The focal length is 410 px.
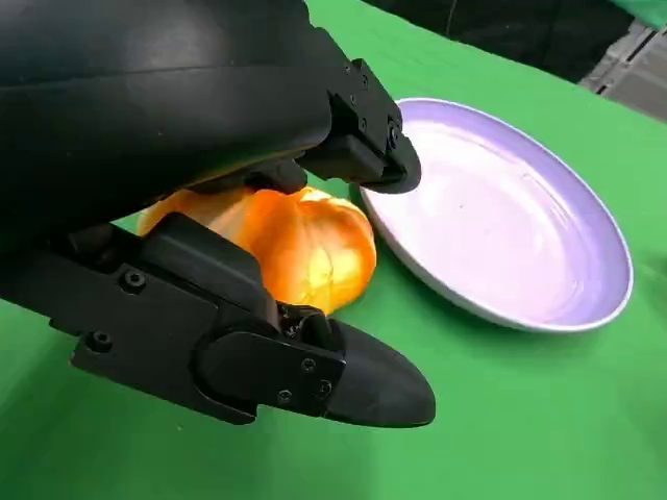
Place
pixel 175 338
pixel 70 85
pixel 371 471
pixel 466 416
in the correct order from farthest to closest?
pixel 466 416, pixel 371 471, pixel 175 338, pixel 70 85

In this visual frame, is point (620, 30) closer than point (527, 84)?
No

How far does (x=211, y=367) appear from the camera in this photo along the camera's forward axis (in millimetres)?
83

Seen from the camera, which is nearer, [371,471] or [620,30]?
[371,471]

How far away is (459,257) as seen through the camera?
250mm

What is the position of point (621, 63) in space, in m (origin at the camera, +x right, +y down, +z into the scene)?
(0.640, -0.429, 0.917)

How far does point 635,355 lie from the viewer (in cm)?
25.2

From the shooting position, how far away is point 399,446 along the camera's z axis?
17.0 centimetres

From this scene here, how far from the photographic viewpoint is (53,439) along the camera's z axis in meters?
0.13

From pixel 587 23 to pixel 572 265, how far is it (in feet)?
2.76

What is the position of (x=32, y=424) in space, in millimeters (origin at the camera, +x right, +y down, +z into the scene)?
(-101, 57, 133)

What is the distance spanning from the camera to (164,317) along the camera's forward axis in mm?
79

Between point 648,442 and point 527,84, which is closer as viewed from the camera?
point 648,442

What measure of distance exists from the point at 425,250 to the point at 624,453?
144 millimetres

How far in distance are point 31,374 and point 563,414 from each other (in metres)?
0.23

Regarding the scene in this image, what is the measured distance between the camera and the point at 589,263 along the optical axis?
28.0cm

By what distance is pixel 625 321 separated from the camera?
0.27 metres

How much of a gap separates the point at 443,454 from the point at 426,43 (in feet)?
1.40

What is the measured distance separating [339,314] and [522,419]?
4.05 inches

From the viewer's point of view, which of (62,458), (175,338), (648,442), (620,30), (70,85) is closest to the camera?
(70,85)

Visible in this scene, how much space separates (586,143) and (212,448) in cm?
45.1

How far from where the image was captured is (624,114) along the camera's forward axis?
0.53 meters

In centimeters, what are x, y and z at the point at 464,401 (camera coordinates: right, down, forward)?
(5.9, 7.1, 19.3)
